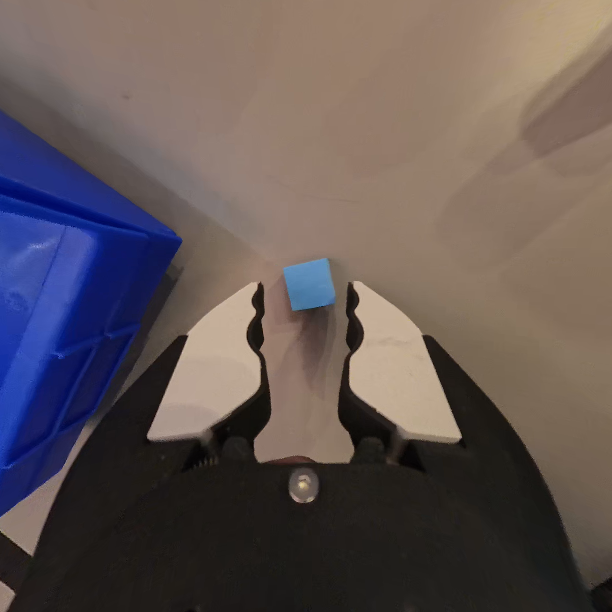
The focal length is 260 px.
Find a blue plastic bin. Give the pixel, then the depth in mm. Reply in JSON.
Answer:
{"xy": [66, 318], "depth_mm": 107}

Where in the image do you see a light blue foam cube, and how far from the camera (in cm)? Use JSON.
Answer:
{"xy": [309, 284], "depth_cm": 13.8}

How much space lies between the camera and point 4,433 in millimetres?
122

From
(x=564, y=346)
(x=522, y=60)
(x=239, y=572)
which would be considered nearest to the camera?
(x=239, y=572)

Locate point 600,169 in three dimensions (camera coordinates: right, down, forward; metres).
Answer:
(0.156, -0.072, 0.136)

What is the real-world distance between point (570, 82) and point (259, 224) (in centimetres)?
17.9

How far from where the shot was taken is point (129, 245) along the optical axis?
4.44 inches

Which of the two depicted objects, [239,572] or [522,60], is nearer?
[239,572]

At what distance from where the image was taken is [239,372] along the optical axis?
7.7 centimetres

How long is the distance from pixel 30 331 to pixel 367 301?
0.14 meters

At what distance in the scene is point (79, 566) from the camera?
0.04 m

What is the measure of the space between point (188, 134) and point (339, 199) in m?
0.10

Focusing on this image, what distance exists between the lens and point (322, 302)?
5.47 inches

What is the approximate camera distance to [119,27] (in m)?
0.15

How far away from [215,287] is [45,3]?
19.5 centimetres

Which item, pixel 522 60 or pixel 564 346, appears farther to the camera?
pixel 564 346

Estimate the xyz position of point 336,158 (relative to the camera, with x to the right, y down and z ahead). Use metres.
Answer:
(0.018, -0.087, 0.152)

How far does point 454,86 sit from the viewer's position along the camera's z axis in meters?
0.14

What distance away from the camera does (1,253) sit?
0.564 ft
